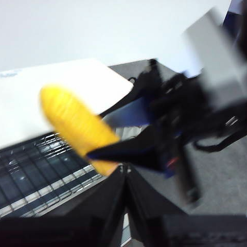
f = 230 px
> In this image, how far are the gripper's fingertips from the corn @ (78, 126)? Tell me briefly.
About 118 mm straight-line.
